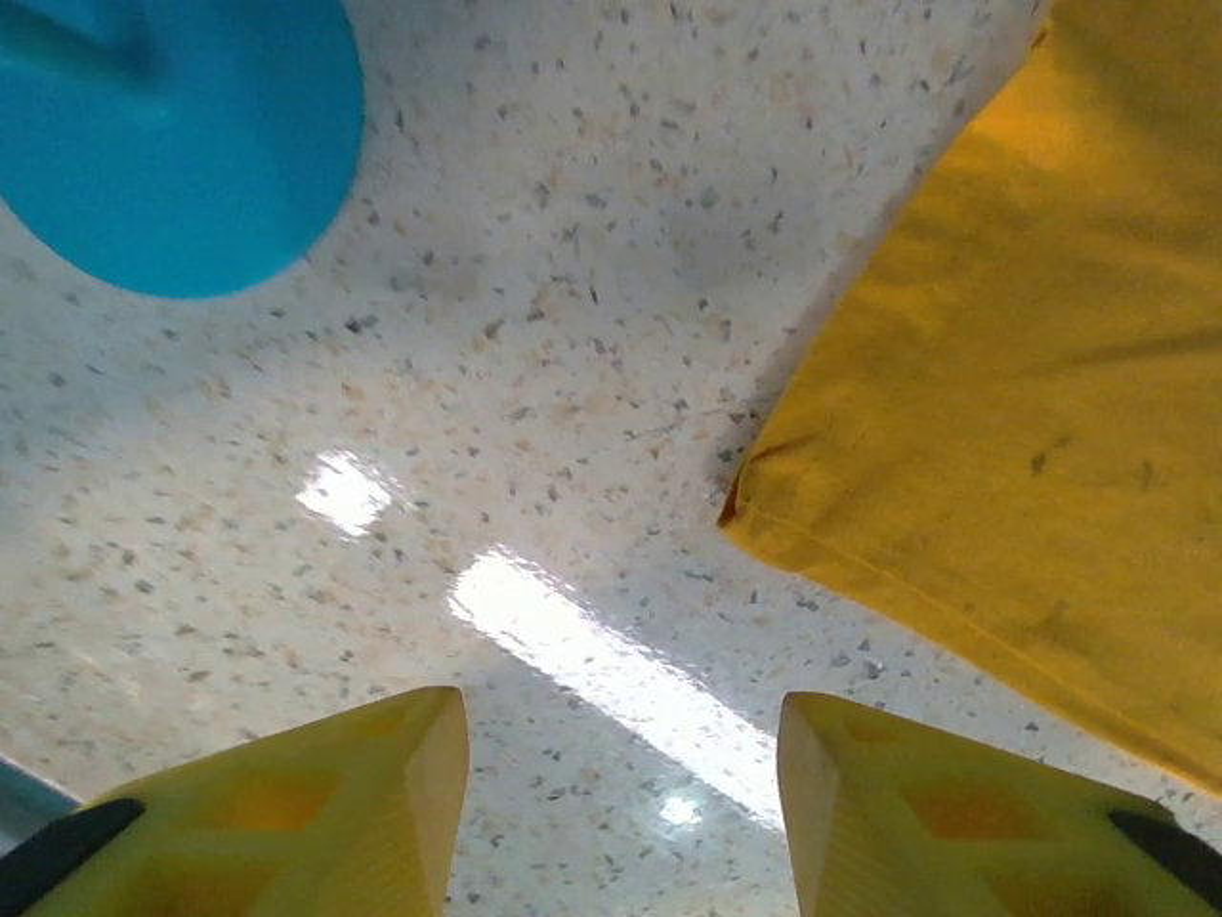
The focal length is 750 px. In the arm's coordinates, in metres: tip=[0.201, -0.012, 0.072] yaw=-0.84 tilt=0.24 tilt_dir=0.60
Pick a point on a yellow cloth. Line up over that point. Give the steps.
Yellow cloth: at (986, 457)
Where the gripper would land: (613, 548)
Offset right in the picture ≈ 0.075 m
Offset up in the picture ≈ 0.020 m
Picture right, in the arm's axes = (cos(yaw), sin(yaw)) = (cos(-0.84), sin(-0.84)) = (0.667, -0.745)
Picture up, in the arm's axes = (-sin(yaw), cos(yaw)) = (0.745, 0.667)
Move = offset right × picture right + offset up × picture up = 0.075 × (0.667, -0.745) + 0.020 × (0.745, 0.667) = (0.065, -0.043) m
Goal = tip + move = (0.201, -0.012) + (0.065, -0.043) = (0.266, -0.055) m
Distance to move = √(0.065² + (-0.043)²) = 0.078 m
Already lined up (within 0.02 m)? 0.078 ≥ 0.02, so no
